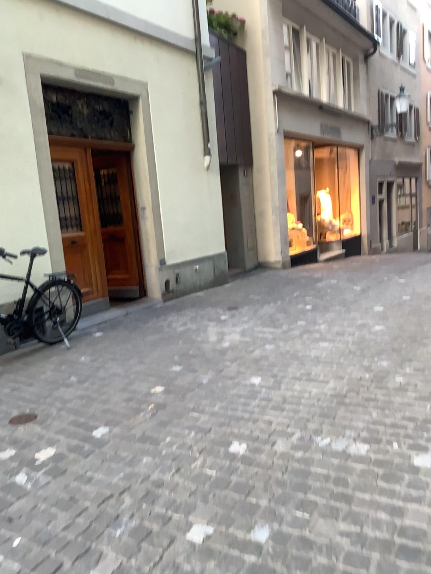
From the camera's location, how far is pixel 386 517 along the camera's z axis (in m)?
1.95

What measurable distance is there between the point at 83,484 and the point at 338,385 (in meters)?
1.84

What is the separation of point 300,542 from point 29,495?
4.51ft

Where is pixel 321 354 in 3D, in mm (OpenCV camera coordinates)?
(925, 639, 4145)

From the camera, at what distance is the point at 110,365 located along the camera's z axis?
4223 mm

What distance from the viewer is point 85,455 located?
2740mm

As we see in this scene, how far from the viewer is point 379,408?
2934 millimetres

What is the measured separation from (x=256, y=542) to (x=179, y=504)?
446 mm

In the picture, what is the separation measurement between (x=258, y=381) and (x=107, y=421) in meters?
1.16

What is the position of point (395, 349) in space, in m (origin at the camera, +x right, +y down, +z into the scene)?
(1.51, 0.58, 4.00)

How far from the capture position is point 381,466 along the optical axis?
7.58 feet

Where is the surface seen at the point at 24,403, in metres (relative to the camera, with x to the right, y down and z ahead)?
(-1.40, 0.91, 3.52)

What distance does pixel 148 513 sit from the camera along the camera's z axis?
2152 mm

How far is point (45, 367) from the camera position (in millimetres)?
4266

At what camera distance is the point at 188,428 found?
2961 mm

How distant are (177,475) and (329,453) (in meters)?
0.80

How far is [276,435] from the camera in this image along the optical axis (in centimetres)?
275
